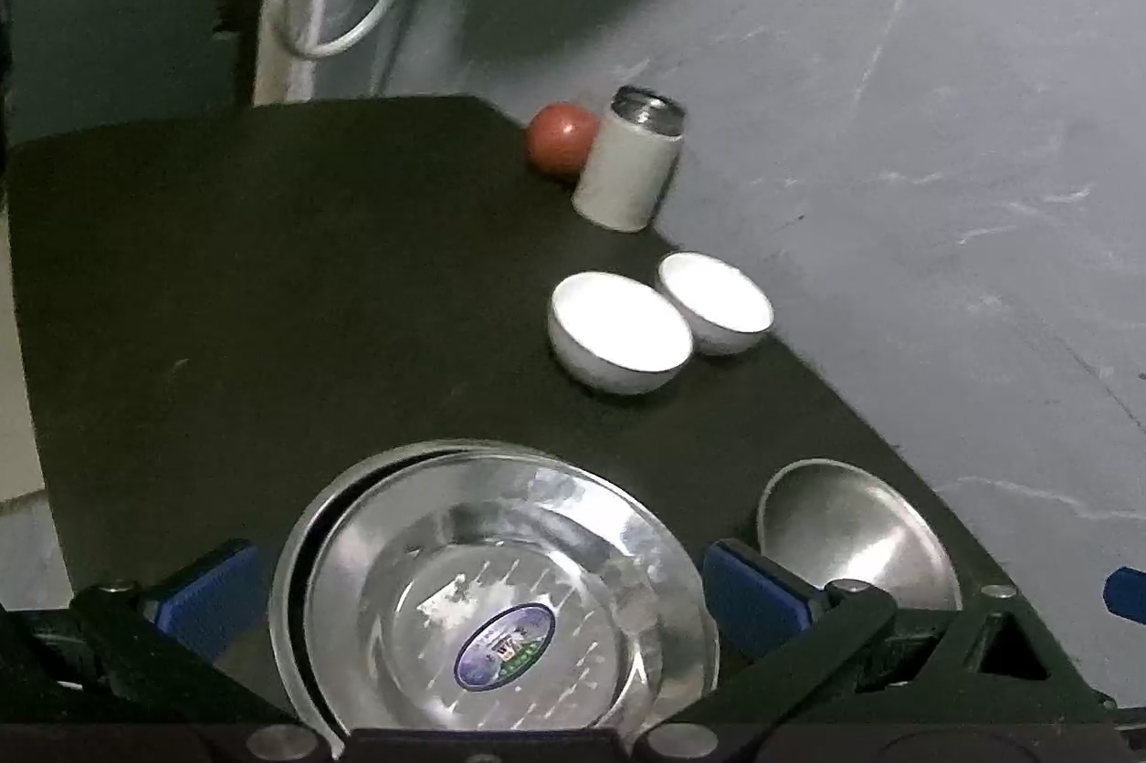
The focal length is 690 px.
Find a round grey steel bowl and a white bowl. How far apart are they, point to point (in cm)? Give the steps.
Round grey steel bowl: pixel (828, 520), depth ≈ 32.1 cm
White bowl: pixel (620, 339), depth ≈ 38.0 cm
Difference in the image plane ≈ 14.1 cm
Depth difference = 38.0 - 32.1 = 5.9 cm
Total distance = √(difference in the image plane² + depth difference²) = √(14.1² + 5.9²) = 15.3 cm
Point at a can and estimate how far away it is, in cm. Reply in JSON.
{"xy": [640, 133], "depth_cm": 48.3}
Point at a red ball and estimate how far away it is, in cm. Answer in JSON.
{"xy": [564, 130], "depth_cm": 53.7}
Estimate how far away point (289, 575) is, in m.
0.23
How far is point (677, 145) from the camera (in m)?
0.50
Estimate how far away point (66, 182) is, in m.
0.42
